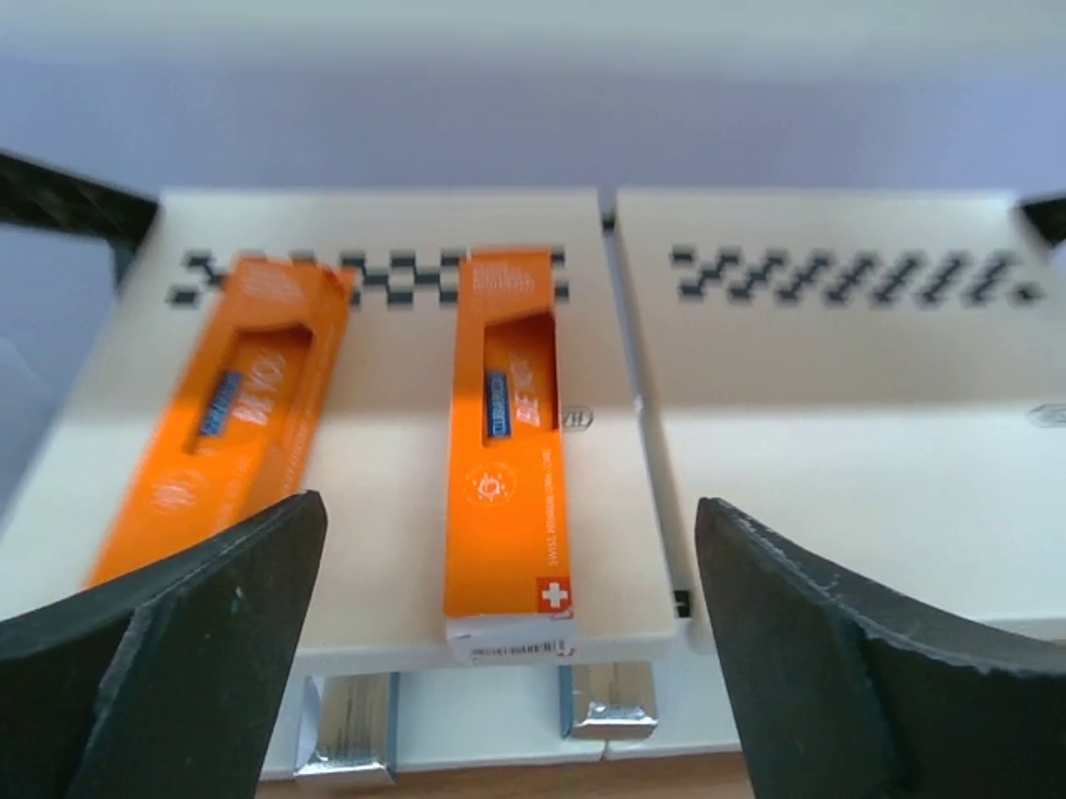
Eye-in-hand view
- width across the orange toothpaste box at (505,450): 36 millimetres.
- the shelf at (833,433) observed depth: 263 millimetres.
